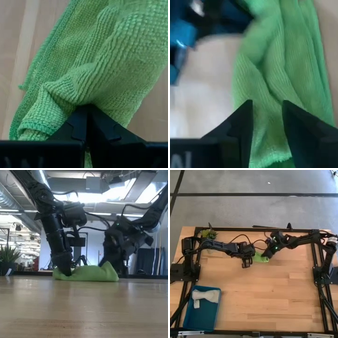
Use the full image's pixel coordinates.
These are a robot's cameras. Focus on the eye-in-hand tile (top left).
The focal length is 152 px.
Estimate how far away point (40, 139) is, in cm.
8.5
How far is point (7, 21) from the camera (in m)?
0.11
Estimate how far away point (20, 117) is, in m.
0.11
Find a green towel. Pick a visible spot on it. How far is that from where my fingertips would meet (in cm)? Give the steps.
Where the fingertips would meet: at (86, 111), depth: about 11.0 cm
Green towel: at (118, 60), depth: about 8.0 cm
Forward = object depth - fingertip depth = 8.0 - 11.0 = -3.0 cm
Right of the fingertips: about 1.4 cm
Down from the fingertips: about -3.2 cm
Distance = sqrt(forward^2 + right^2 + down^2) = sqrt((-3.0)^2 + 1.4^2 + (-3.2)^2) = 4.6 cm
